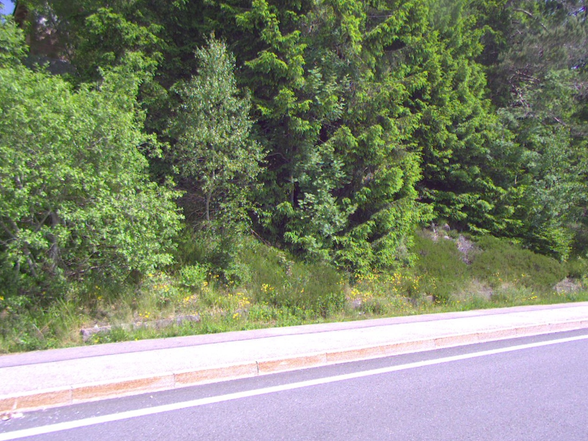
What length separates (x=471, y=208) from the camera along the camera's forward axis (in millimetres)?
17624

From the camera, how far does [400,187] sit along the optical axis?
15.4m

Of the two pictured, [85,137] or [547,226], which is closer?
[85,137]

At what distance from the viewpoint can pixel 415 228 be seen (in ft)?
50.5

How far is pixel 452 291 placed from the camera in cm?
1281

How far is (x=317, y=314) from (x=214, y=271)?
2.46 m

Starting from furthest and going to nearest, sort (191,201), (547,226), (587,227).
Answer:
(587,227) → (547,226) → (191,201)

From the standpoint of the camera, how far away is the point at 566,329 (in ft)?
27.7

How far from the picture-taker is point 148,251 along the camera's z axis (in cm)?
905

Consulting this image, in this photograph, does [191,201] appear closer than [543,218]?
Yes

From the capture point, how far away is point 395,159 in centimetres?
1497

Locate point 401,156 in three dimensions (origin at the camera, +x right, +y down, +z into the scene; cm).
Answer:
(310, -177, 1356)

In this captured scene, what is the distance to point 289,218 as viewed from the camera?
1192cm

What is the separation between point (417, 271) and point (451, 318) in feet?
15.0

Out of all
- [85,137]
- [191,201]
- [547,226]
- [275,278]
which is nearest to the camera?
[85,137]

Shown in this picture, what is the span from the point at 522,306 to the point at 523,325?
2.99 metres

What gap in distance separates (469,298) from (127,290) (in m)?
8.11

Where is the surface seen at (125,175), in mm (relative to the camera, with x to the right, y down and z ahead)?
(-3158, -808, 8400)

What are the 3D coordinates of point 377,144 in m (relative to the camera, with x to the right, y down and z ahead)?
(2.60, -2.30, 14.67)

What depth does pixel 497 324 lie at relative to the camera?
7779 millimetres

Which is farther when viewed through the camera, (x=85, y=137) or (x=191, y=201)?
(x=191, y=201)

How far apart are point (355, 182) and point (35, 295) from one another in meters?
8.69

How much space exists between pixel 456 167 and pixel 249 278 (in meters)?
10.5
